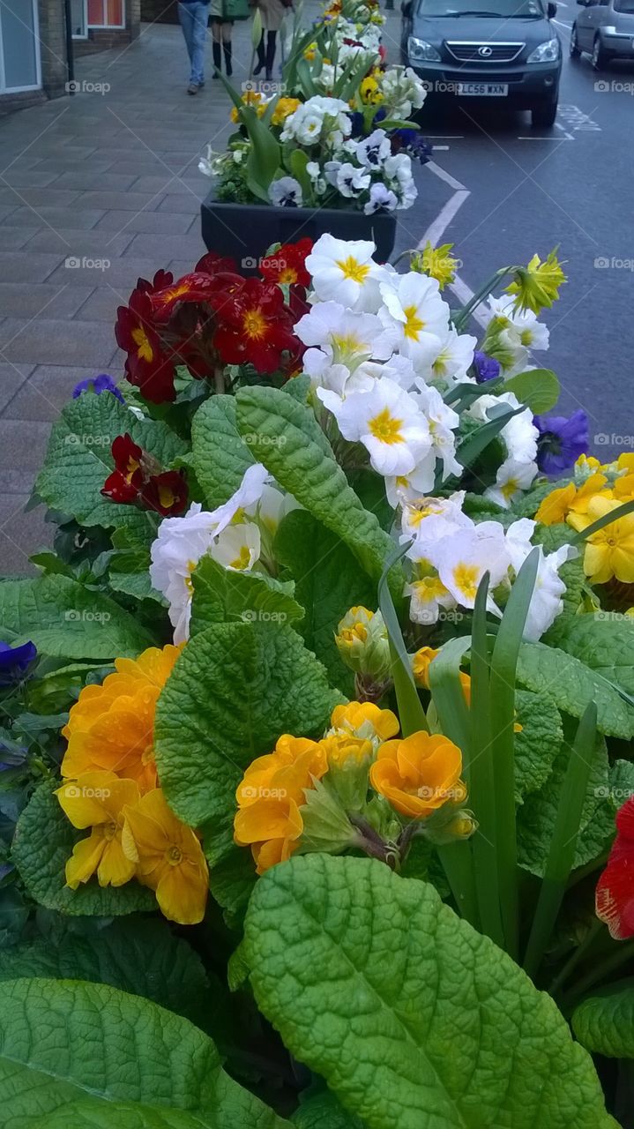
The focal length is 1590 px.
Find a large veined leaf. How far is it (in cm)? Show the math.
Position in the image: (234, 714)
Opposite edges: (175, 810), (287, 627)
Span in pixels = sqrt((287 - 175)**2 + (810 - 627)**2) = 215 px
Actual span ~ 9.1 cm
Distance = focal length * actual span / span in pixels = 1590 * 9.1 / 215 = 67.3 cm
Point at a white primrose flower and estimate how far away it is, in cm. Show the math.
Position in the image: (193, 547)
Opposite edges: (164, 594), (254, 463)
Span in pixels = sqrt((254 - 164)**2 + (594 - 463)**2) = 159 px
Actual span ~ 7.6 cm
Distance = focal length * actual span / span in pixels = 1590 * 7.6 / 159 = 76.0 cm
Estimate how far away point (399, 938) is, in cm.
57.6
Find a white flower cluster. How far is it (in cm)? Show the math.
Position in the image: (384, 363)
Opposite edges: (330, 235), (431, 490)
Span in pixels = sqrt((431 - 330)**2 + (490 - 235)**2) = 274 px
Actual span ~ 14.9 cm
Distance = focal length * actual span / span in pixels = 1590 * 14.9 / 274 = 86.5 cm
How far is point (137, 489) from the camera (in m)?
0.89
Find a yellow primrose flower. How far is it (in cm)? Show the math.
Position in the image: (120, 720)
Opposite edges: (73, 778), (157, 647)
Span in pixels = sqrt((157 - 73)**2 + (778 - 647)**2) = 156 px
Actual span ~ 6.8 cm
Distance = focal length * actual span / span in pixels = 1590 * 6.8 / 156 = 69.3 cm
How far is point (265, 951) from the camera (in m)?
0.56
